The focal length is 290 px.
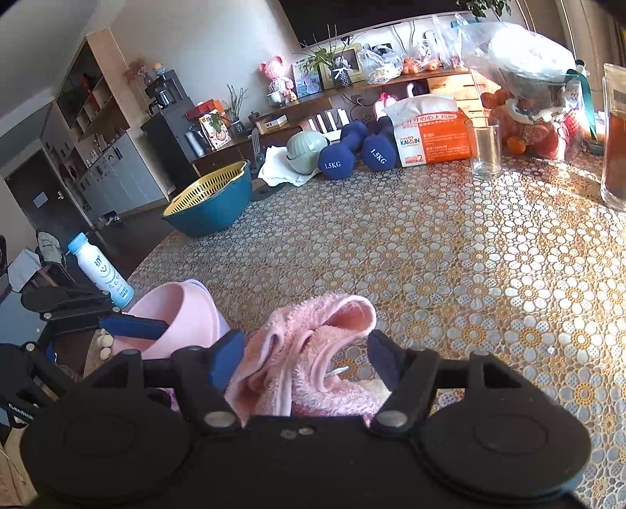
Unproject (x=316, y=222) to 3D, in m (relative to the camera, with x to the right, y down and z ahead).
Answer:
(0.011, -0.063, 0.408)

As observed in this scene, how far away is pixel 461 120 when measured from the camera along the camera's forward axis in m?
0.357

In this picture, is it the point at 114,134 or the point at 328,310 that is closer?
the point at 328,310

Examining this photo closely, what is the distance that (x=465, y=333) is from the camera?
0.200 m

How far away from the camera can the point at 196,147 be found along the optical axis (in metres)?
2.240

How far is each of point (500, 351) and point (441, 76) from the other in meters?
1.515

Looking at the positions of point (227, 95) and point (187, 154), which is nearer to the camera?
point (227, 95)

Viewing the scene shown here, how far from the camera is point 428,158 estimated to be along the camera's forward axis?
0.406 m

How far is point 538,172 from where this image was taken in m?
0.300

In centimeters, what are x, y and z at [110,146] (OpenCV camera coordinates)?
(-232.8, -142.4, 263.7)

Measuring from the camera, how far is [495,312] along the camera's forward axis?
0.651 ft

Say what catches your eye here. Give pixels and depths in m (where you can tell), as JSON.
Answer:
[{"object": "towel", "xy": [313, 352], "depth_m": 0.156}, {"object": "yellow strainer", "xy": [203, 190]}, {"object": "patterned tablecloth", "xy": [450, 251], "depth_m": 0.270}]

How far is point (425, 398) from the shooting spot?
6.5cm

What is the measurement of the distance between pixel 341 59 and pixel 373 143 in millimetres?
1531

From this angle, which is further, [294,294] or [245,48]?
[245,48]

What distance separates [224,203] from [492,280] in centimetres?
40.5

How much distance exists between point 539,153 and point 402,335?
373mm

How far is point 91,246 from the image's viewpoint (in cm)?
40.8
